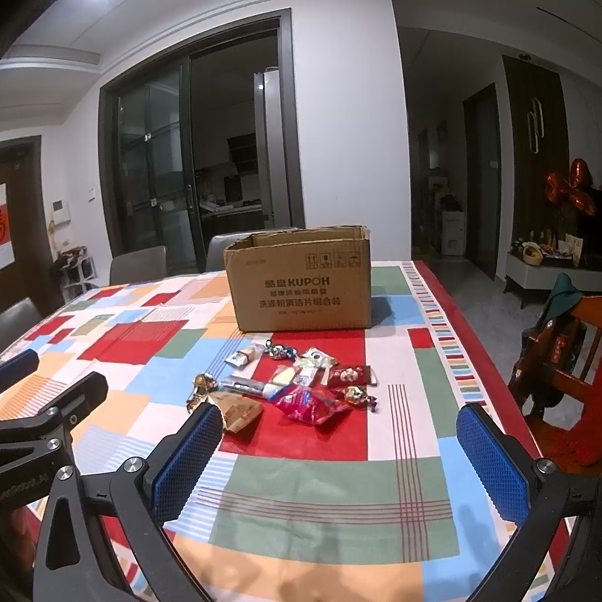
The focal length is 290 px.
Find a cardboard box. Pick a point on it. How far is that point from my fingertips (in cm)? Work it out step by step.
Where the fingertips would meet: pixel (342, 397), depth ~ 12.9 cm
Cardboard box: pixel (292, 279), depth ~ 44.2 cm
Forward = object depth - fingertip depth = 44.2 - 12.9 = 31.3 cm
Right of the fingertips ~ -7.5 cm
Down from the fingertips ~ -9.9 cm
Total distance = sqrt(forward**2 + right**2 + down**2) = sqrt(31.3**2 + (-7.5)**2 + (-9.9)**2) = 33.7 cm
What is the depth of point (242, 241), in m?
0.509
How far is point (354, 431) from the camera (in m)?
0.287
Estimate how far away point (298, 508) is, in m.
0.208
